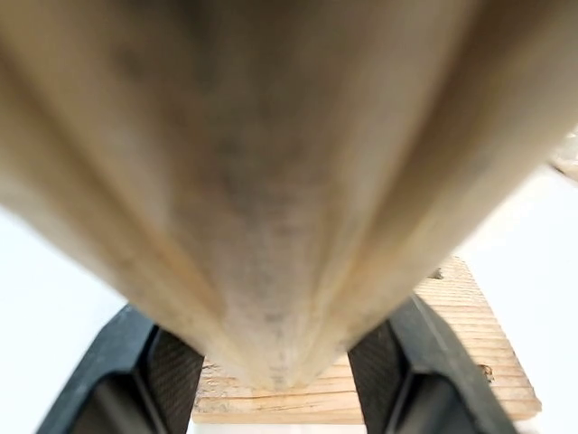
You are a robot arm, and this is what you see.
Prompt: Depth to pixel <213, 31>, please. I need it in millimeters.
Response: 34 mm

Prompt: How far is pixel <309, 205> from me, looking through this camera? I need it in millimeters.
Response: 46 mm

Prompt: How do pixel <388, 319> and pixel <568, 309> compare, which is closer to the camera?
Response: Pixel <388, 319>

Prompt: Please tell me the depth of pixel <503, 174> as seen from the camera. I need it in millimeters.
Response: 48 mm

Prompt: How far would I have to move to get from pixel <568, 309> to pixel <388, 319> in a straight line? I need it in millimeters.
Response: 323 mm

